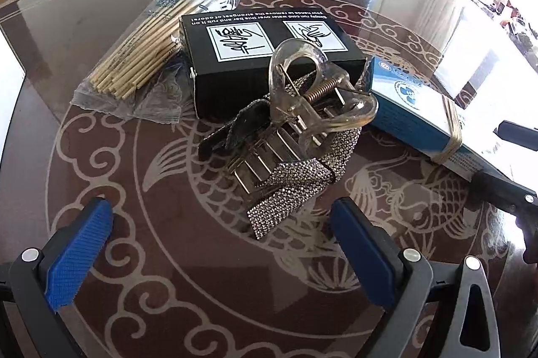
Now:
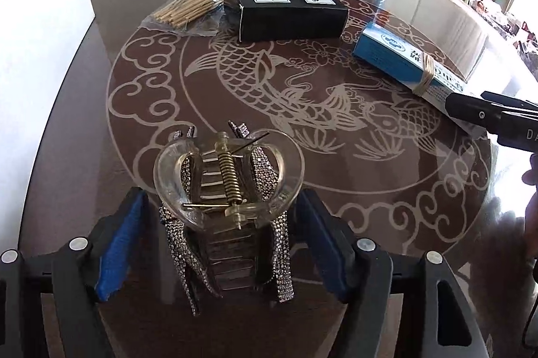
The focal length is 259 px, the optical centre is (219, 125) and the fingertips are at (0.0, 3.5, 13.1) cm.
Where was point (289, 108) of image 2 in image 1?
[298, 233]
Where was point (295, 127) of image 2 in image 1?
[308, 263]
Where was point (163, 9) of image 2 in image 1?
[101, 68]
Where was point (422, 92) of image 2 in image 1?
[444, 160]
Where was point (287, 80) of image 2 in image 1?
[291, 179]
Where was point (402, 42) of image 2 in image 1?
[417, 84]
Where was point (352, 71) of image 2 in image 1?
[373, 140]
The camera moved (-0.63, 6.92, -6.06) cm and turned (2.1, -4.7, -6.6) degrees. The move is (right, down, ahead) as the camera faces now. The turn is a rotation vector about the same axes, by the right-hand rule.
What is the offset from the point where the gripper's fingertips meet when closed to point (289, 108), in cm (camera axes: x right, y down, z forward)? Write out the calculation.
In image 1: (298, 233)
Lens distortion: large, but it has little effect on this depth
Corrected for the turn = (298, 233) rotated by (-2.1, 4.7, 6.6) degrees = (309, 258)
Shift in y = 258 - 108 = 150 px
Pixels from centre = 258 - 125 = 133 px
Depth = (focal length * move down - pixels from centre * move ahead) / shift = (259 * 6.92 - 133 * (-6.06)) / 150 = (1792.28 - (-805.98)) / 150 = 2598.26 / 150 = 17.3 cm
Right of the camera = (x - centre x) * depth / focal length = (289 - 219) * 17.3 / 259 = 4.7 cm
Down from the camera = (y - centre y) * depth / focal length = (108 - 125) * 17.3 / 259 = -1.1 cm
From the fingertips = (right, down, depth) - fingertips = (4.7, -1.1, 17.3) - (0.0, 3.5, 13.1) = (4.7, -4.6, 4.2) cm
Between the fingers? no
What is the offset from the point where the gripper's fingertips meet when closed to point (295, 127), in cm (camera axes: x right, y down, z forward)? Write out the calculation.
In image 1: (308, 263)
Lens distortion: too large to triangulate
Depth ~ 15.5 cm
Right of the camera ~ 4.7 cm
Down from the camera ~ 0.1 cm
From the fingertips = (right, down, depth) - fingertips = (4.7, 0.1, 15.5) - (0.0, 3.5, 13.1) = (4.7, -3.4, 2.4) cm
Between the fingers? no
